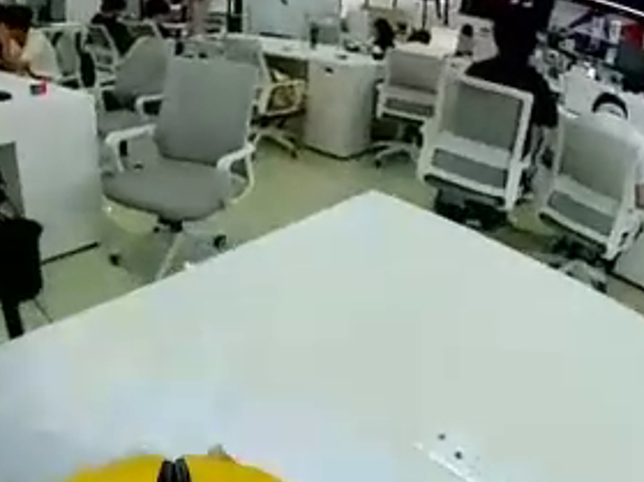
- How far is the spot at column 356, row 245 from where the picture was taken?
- 36.5 in
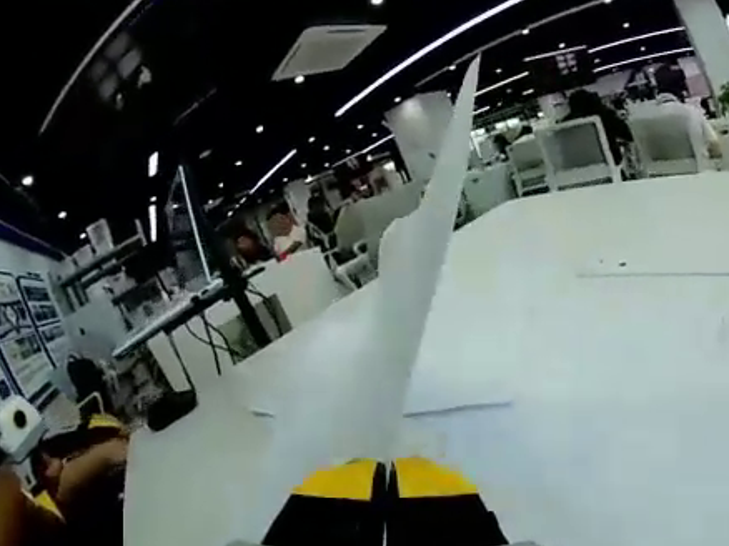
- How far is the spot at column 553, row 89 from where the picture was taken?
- 89.9 in
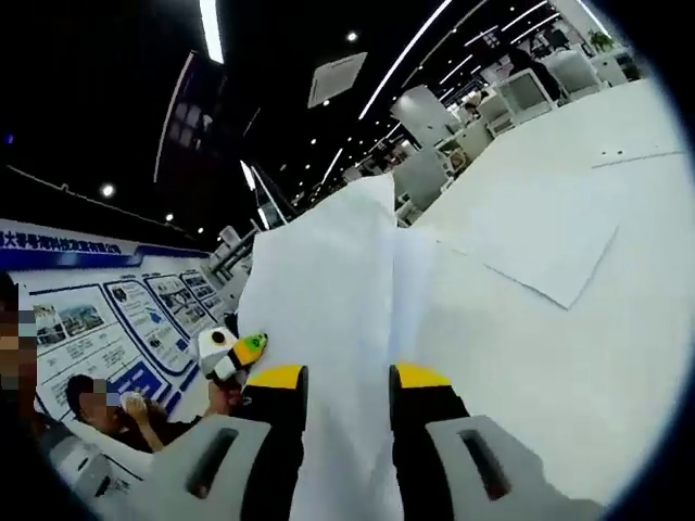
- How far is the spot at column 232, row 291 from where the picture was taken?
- 155.0 in
